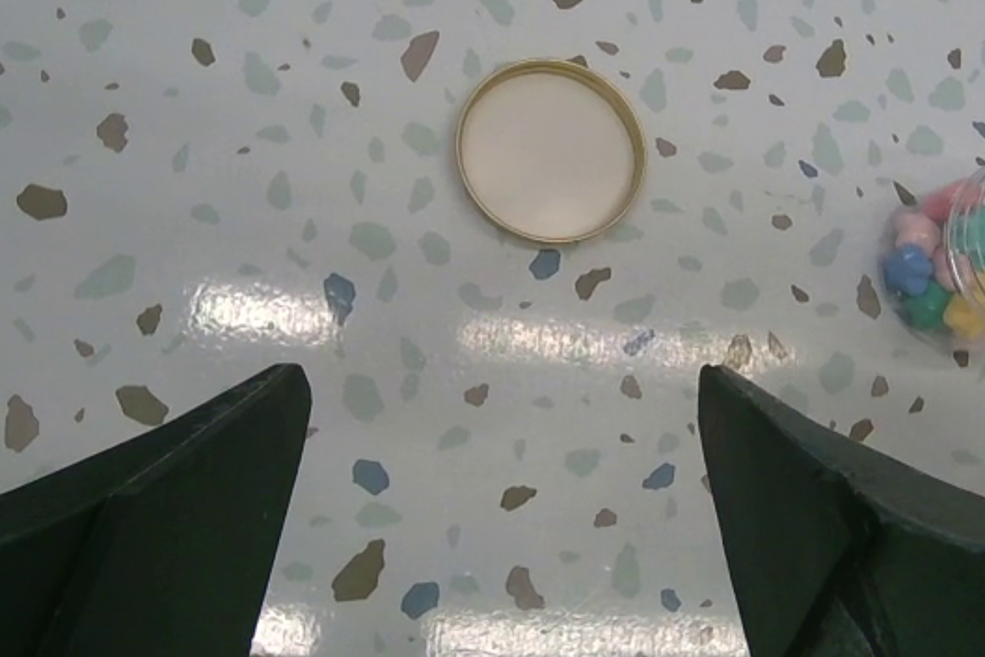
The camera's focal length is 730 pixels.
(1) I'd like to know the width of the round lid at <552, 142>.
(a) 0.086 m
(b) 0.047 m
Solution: (a)
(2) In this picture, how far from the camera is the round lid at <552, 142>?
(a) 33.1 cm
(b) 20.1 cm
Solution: (a)
